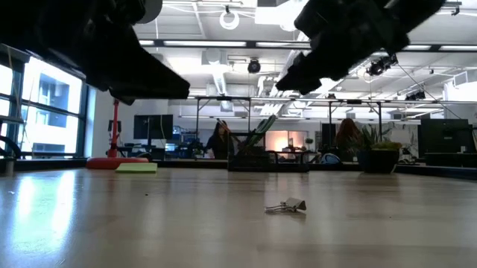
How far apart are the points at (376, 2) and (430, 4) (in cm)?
6.9
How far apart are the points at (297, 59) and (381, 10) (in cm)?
14.2
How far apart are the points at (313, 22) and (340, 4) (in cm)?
4.2
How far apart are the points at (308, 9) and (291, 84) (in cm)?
10.7
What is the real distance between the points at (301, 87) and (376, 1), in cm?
18.2
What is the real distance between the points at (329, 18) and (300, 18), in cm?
4.4
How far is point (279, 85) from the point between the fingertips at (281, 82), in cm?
1.1
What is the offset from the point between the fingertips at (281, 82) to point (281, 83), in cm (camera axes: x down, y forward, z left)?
-0.2, 1.2, -0.2
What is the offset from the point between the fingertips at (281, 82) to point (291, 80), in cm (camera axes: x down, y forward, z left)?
0.0, -1.5, -1.1
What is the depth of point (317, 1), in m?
0.339
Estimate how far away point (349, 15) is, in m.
0.294
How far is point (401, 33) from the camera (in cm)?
36.8
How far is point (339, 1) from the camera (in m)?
0.325
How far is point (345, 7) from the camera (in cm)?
27.5
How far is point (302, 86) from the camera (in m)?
0.355
